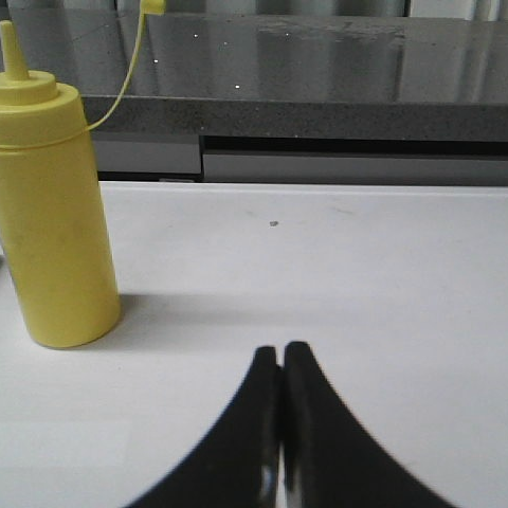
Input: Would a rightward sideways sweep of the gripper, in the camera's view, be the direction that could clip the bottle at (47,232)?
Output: No
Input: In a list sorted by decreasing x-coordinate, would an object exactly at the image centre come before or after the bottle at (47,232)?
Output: Before
